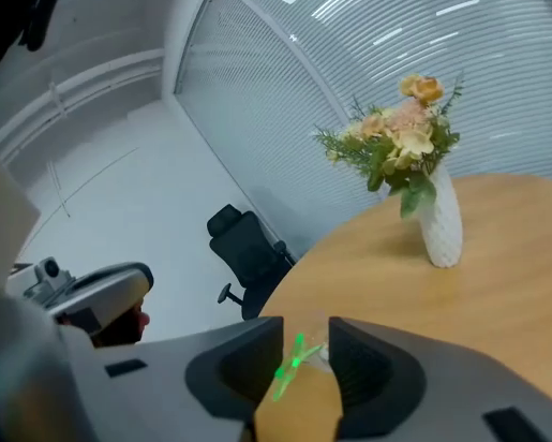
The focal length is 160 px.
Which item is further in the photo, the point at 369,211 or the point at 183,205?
the point at 183,205

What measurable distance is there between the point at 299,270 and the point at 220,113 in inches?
48.66

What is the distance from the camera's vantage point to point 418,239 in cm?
26.8

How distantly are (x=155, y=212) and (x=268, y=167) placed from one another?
1.07 meters

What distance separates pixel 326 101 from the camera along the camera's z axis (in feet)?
2.08

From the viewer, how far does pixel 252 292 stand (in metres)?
1.33

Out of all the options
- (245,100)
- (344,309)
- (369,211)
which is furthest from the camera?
(245,100)

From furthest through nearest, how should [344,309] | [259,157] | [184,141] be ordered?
[184,141] > [259,157] > [344,309]

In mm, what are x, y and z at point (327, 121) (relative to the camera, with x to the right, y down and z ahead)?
(231, -483, 695)

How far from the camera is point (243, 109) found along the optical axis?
957 millimetres

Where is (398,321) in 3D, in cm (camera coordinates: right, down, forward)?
(18.0, 15.0, 17.2)

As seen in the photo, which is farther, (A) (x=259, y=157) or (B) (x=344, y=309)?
(A) (x=259, y=157)

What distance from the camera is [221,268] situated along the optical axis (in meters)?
1.53

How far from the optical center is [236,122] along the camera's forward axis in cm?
106.5

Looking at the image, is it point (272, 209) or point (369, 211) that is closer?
point (369, 211)

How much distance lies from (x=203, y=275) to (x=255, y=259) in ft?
1.73

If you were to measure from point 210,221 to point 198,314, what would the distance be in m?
0.88

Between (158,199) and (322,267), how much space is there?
1545mm

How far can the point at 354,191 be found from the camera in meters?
0.82

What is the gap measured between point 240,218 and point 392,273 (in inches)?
54.39

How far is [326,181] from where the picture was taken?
0.91 metres

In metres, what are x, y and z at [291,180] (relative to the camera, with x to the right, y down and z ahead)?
(0.098, -0.274, 1.086)

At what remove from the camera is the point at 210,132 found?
1.30m
